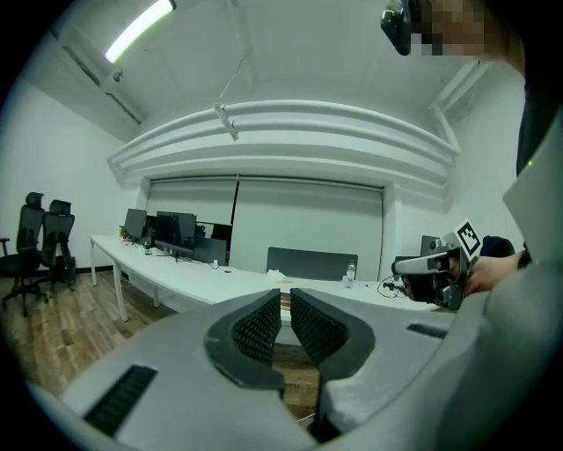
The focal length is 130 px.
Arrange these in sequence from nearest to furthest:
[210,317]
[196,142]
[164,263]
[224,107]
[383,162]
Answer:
[210,317] → [224,107] → [164,263] → [383,162] → [196,142]

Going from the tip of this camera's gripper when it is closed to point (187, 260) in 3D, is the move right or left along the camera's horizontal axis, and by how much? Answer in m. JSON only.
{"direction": "left", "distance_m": 0.995}

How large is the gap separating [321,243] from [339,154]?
975 mm

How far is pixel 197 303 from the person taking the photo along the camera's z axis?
585mm

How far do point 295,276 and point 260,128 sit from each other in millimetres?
1353

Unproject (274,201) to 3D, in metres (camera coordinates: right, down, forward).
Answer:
(-0.109, -0.261, 1.493)

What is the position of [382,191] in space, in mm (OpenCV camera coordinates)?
(1200, -397, 1383)

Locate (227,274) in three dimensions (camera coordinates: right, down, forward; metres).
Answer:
(-0.462, 0.413, 1.009)

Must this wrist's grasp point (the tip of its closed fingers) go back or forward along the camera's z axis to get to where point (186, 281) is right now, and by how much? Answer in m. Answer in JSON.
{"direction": "forward", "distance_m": 0.610}

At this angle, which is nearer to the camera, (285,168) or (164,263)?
(164,263)

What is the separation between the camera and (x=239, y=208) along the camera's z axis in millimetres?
1523

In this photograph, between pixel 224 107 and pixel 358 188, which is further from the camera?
pixel 358 188

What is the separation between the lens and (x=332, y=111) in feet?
2.533

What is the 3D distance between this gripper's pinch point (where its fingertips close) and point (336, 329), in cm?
5.6

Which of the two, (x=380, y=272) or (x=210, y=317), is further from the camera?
(x=380, y=272)

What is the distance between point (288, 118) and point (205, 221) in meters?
1.581

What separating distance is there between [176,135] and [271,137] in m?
1.101

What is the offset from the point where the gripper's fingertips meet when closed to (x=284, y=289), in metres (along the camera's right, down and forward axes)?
(-0.002, 0.397, 0.755)

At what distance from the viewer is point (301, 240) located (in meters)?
1.422

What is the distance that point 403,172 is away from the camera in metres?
1.215

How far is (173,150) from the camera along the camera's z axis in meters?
1.375

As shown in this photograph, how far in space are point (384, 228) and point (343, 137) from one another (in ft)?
3.637

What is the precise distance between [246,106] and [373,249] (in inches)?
73.03

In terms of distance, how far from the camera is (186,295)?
587 millimetres

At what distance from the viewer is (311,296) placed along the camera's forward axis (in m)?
0.091

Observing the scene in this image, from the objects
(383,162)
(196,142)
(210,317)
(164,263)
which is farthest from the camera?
(196,142)

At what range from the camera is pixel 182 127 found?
3.103ft
